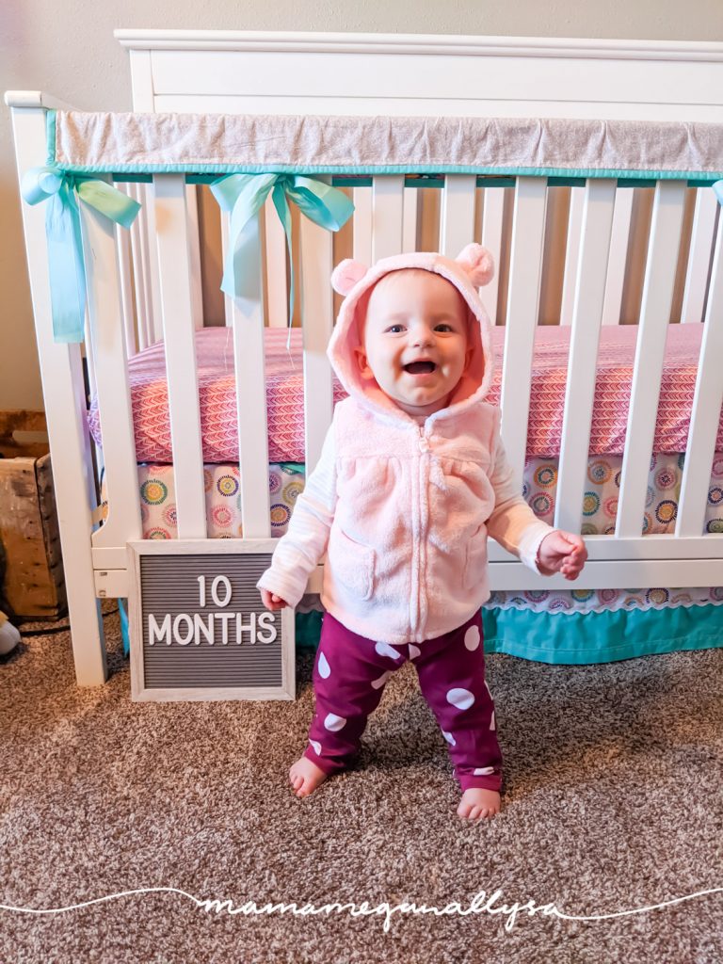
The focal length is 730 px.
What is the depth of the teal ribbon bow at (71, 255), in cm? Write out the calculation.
Opposite edges: (77, 175), (77, 344)
True size ≈ 21.7 cm
Apparent size = 344 - 175 = 169 px
Depth = focal length × true size / apparent size = 730 × 21.7 / 169 = 93.7 cm
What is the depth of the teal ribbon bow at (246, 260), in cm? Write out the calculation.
Opposite edges: (289, 174), (289, 327)
True size ≈ 19.5 cm
Apparent size = 327 - 174 = 153 px
Depth = focal length × true size / apparent size = 730 × 19.5 / 153 = 93.0 cm
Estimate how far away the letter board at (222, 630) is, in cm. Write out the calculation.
Opposite edges: (128, 620), (294, 620)
True size ≈ 24.8 cm
Apparent size = 294 - 128 = 166 px
Depth = focal length × true size / apparent size = 730 × 24.8 / 166 = 109.1 cm
